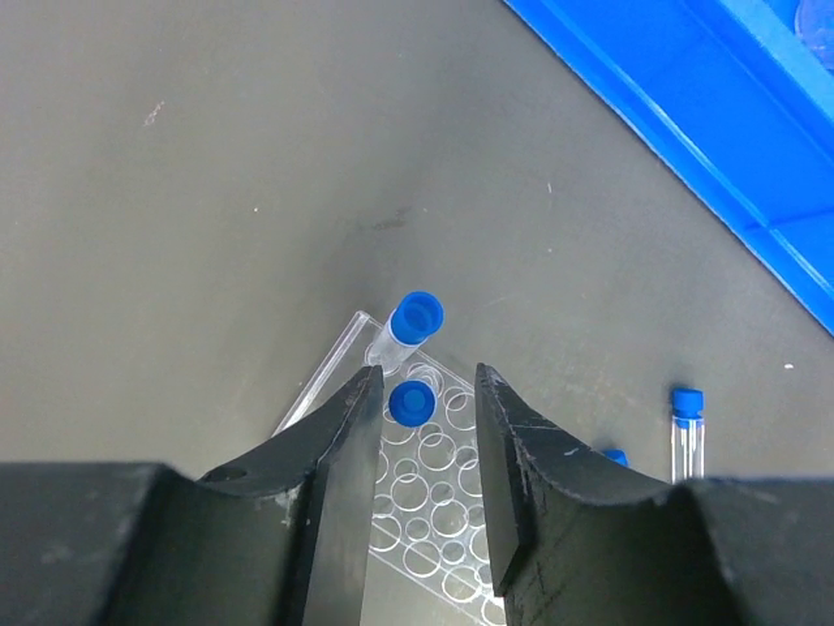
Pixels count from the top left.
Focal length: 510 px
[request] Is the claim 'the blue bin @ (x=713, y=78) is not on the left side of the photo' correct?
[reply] yes
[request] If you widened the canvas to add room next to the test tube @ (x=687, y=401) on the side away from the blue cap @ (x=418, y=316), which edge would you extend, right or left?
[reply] right
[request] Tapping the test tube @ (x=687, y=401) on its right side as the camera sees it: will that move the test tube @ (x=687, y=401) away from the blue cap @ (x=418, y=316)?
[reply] no
